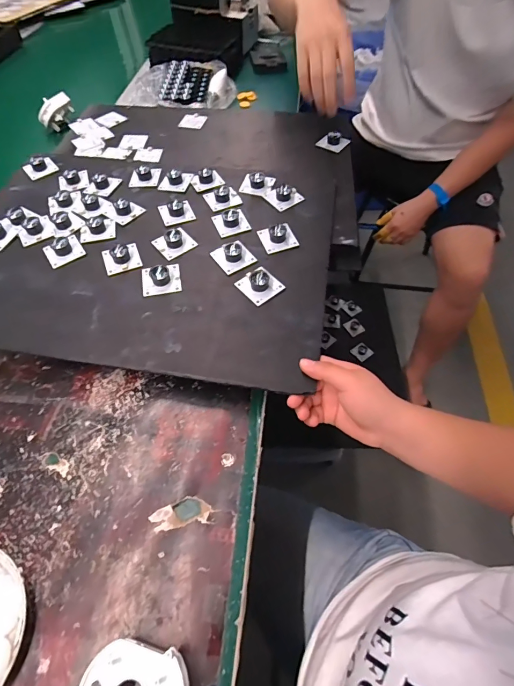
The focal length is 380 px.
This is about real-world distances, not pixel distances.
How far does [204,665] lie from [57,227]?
499 millimetres

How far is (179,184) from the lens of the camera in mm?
549

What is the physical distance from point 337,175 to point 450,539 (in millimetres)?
887

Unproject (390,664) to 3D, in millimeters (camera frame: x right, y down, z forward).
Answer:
(85, 205, 241)

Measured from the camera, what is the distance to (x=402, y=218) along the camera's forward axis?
95.6cm

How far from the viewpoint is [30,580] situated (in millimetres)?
309

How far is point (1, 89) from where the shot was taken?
87.4 cm

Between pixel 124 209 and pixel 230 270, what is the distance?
185mm

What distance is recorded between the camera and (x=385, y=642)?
25.2 centimetres

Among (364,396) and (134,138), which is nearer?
(364,396)

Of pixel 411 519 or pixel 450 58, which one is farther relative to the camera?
pixel 411 519

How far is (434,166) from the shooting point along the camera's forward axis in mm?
973

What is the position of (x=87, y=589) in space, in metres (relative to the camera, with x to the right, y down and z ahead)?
(-0.137, 0.199, 0.305)

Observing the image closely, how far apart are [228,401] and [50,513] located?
0.190m

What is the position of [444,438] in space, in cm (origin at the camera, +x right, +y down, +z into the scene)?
(17.2, 8.8, 34.5)

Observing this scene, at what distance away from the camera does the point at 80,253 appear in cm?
47.2

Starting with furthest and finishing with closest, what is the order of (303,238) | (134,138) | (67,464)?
(134,138)
(303,238)
(67,464)

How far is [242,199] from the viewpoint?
53.1 cm

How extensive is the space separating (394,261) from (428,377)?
562 mm

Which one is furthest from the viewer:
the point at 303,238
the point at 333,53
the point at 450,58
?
the point at 450,58

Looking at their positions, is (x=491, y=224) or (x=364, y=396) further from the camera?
(x=491, y=224)

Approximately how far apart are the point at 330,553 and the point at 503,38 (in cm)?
96.6

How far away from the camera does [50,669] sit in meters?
0.277
